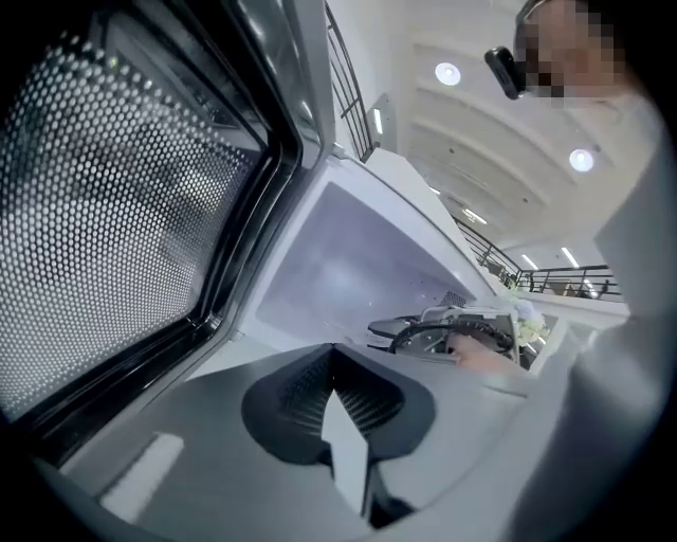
Which of pixel column 354, row 360 and pixel column 459, row 187 is at the greater distance from the camera? -> Pixel column 459, row 187
As seen in the photo, which lies farther from the camera: pixel column 446, row 155 or pixel column 290, row 188? -> Pixel column 446, row 155
Give me the depth of pixel column 450, row 325. -> Roughly 12.1cm
How far is pixel column 237, row 340 from where the picture was taken? -> Roughly 17.0cm
Give me the range from the camera to pixel column 288, row 163. -> Roughly 9.0cm
